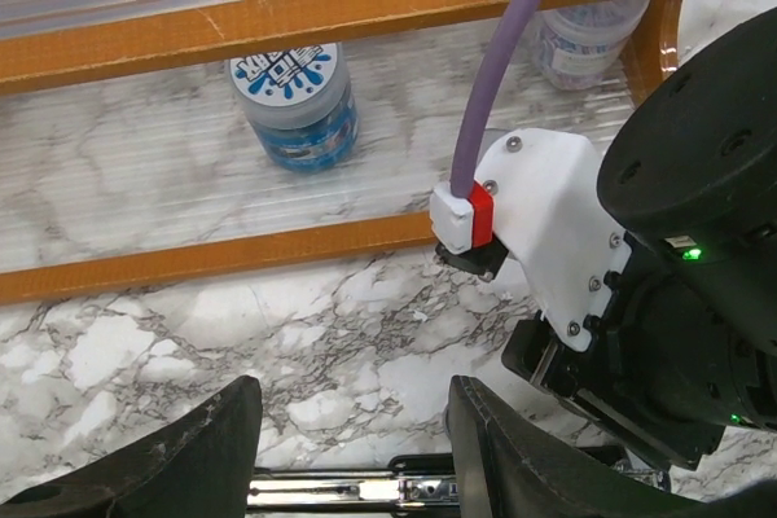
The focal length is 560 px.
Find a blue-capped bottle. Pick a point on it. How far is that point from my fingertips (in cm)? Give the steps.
Where the fingertips would meet: at (356, 388), depth ≈ 14.9 cm
Blue-capped bottle: at (293, 87), depth ≈ 29.7 cm
Ahead = object depth − fingertip depth = 29.7 − 14.9 = 14.8 cm
Right of the fingertips ≈ -4.1 cm
Down from the fingertips ≈ -14.1 cm
Distance = √(ahead² + right² + down²) = √(14.8² + (-4.1)² + (-14.1)²) = 20.8 cm
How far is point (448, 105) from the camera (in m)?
0.38
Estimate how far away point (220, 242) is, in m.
0.35
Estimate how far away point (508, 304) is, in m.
0.35
